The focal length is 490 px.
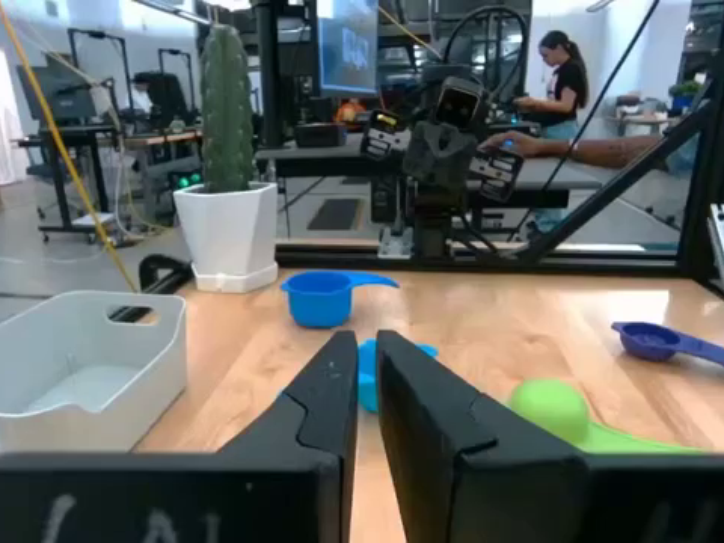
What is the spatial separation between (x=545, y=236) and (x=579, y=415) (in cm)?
41.7

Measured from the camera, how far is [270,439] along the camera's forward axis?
2.38 inches

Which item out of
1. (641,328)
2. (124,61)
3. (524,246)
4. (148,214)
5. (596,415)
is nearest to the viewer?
(596,415)

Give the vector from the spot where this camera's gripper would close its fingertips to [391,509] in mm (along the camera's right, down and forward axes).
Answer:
(17, 130, 199)

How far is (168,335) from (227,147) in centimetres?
30.7

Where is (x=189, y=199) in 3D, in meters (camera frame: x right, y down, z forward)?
(-0.228, -0.094, 0.627)

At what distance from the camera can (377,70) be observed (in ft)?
5.166

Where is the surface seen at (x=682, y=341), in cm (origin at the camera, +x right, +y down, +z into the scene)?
(30.2, 6.7, 48.5)

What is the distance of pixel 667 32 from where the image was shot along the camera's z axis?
16.106 ft

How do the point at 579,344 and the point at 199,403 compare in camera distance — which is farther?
the point at 579,344

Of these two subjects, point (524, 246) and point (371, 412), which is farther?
point (524, 246)

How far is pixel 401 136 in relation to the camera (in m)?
0.580

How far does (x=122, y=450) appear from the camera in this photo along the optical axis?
0.337m

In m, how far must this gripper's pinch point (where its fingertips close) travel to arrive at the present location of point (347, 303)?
0.462

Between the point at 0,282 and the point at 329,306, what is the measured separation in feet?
11.309

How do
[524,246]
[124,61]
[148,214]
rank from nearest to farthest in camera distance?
1. [524,246]
2. [148,214]
3. [124,61]

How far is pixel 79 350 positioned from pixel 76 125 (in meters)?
4.034

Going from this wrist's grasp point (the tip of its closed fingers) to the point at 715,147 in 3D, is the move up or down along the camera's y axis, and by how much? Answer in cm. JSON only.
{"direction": "up", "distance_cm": 17.8}

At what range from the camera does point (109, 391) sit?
42.8 centimetres

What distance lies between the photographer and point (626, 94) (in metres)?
5.159

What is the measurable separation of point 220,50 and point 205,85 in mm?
48

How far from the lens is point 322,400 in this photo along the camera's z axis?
7.3 centimetres

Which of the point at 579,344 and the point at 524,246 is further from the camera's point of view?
the point at 524,246

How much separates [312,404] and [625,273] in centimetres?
75.2

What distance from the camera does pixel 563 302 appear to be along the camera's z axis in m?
0.635

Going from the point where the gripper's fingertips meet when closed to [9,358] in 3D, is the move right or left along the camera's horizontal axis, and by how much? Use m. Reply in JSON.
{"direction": "left", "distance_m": 0.295}

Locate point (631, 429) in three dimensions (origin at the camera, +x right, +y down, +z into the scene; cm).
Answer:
(20.7, 12.2, 39.1)
